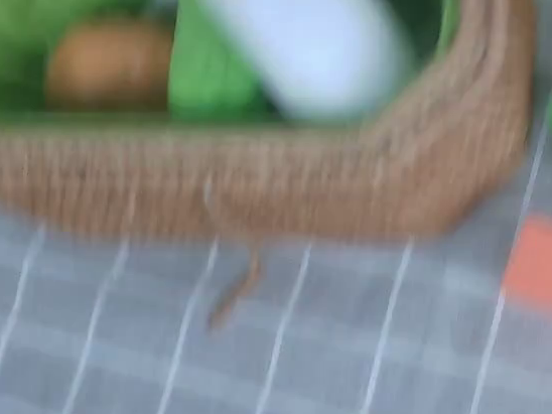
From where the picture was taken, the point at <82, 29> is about 0.44 meters away.
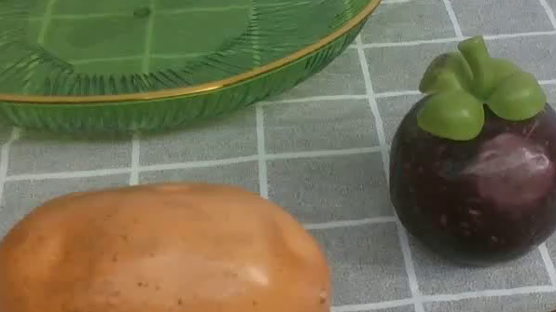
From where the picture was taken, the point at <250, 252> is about 0.21 meters away.
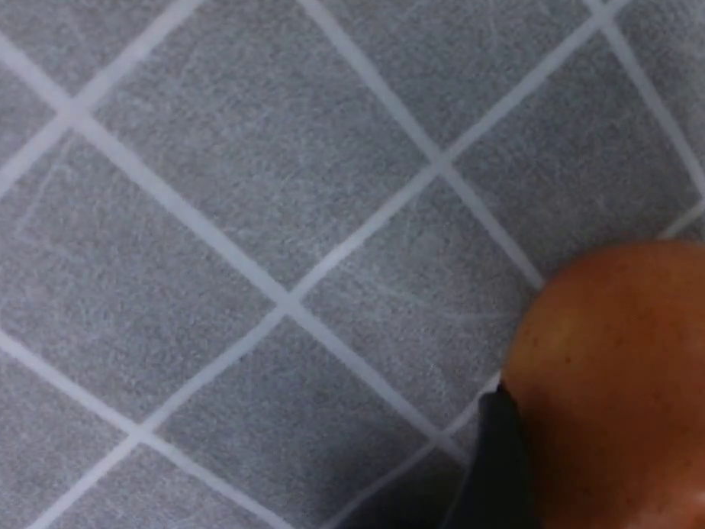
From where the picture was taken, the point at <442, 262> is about 0.14 meters away.
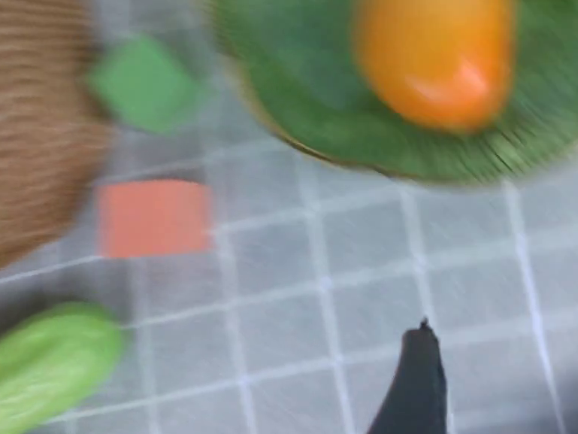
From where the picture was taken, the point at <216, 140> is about 0.35 meters away.
